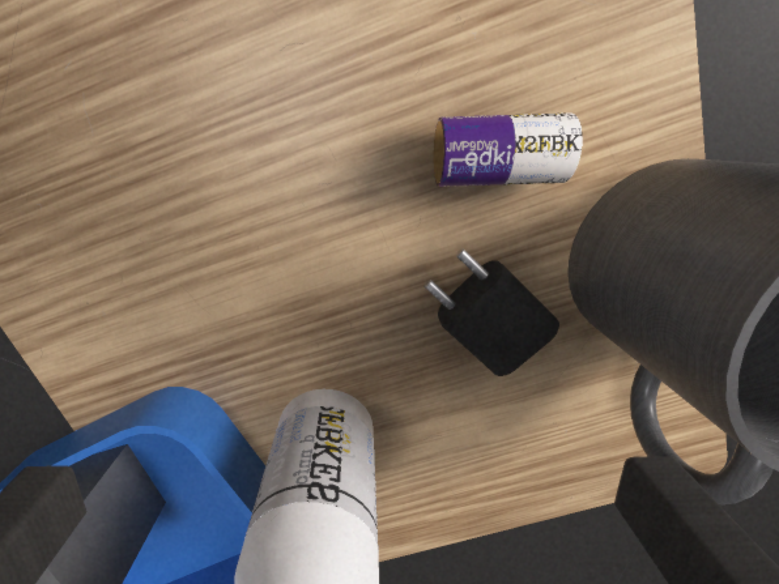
how far ahead of the gripper tips is the charger along its axis
(Unit: cm)
9.4
Is the battery less than 26 cm from the gripper's fingertips?
yes
how far ahead of the gripper tips is the bottle along its axis
(Unit: cm)
4.5
State whether the tray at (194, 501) appears left or right of the gripper.
left
